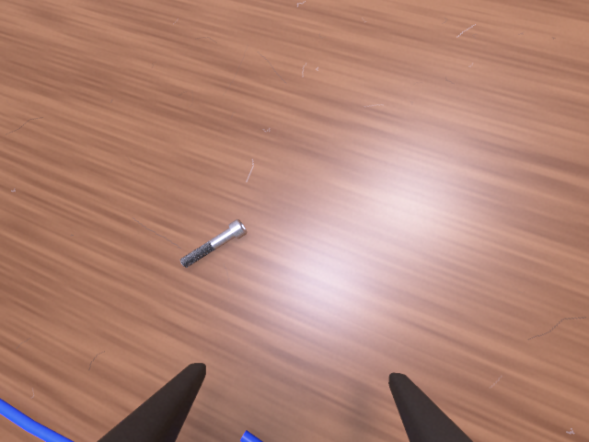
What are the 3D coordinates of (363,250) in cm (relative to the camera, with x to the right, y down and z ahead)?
(3.4, 1.5, 17.2)

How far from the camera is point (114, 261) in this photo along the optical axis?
0.190m

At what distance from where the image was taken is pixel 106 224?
0.195 metres

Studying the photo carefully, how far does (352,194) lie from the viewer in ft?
0.584

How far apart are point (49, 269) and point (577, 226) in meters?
0.272

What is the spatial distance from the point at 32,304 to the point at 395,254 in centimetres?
19.8

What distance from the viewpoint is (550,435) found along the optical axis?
0.146 m

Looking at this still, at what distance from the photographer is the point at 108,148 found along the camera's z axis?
204 mm

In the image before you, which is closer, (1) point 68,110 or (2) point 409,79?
(2) point 409,79

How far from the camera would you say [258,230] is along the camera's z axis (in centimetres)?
18.2

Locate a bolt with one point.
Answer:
(214,243)

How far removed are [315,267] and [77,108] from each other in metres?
0.175

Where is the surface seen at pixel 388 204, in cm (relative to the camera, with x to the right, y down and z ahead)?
(4.7, -0.8, 17.4)

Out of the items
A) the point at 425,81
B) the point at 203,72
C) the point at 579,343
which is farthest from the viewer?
the point at 203,72

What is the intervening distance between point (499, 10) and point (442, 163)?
3.60 inches

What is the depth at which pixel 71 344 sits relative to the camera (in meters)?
0.184

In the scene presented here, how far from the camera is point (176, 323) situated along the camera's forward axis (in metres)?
0.178

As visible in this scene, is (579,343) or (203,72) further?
(203,72)
